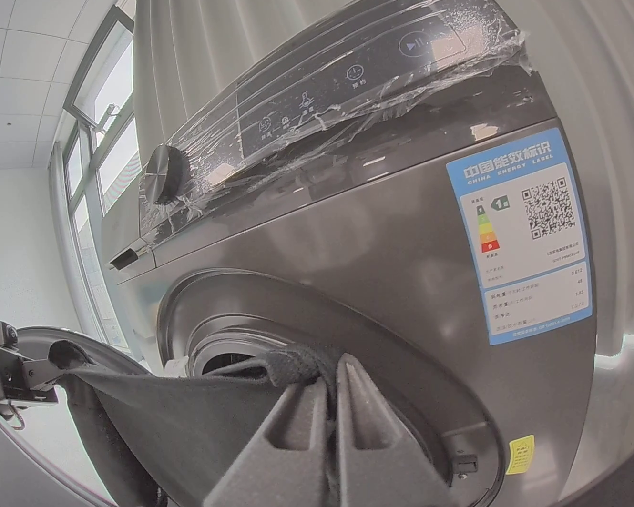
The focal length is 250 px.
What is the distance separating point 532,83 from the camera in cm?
7.8

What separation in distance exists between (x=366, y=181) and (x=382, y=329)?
0.093 meters

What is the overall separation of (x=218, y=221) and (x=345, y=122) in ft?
0.414

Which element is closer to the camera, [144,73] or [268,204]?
[268,204]

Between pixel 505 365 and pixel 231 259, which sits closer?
pixel 505 365

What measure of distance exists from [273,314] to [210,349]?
115 millimetres

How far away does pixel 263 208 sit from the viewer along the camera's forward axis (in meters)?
0.167

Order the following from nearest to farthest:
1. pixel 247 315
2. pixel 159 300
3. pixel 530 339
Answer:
1. pixel 530 339
2. pixel 247 315
3. pixel 159 300

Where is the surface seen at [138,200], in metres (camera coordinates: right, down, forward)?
(-0.214, -0.058, 0.253)

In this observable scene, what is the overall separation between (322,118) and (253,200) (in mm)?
75

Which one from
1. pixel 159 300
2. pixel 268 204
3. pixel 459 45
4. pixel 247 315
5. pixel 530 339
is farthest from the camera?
pixel 159 300

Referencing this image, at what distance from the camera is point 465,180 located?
0.355 ft

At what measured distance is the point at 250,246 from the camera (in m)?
0.182

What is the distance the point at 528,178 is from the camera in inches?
3.68

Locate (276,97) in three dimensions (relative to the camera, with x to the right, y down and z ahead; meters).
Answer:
(-0.027, -0.100, 0.140)

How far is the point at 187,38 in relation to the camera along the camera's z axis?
0.758 metres

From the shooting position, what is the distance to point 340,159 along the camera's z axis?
0.132 meters

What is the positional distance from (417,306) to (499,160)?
91mm

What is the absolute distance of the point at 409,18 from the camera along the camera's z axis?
0.301ft

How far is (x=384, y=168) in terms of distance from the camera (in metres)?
0.124

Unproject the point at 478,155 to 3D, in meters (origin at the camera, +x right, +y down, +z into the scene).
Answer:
(0.080, -0.047, 0.102)

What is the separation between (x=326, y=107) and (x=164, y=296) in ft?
0.910

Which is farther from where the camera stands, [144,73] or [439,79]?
[144,73]
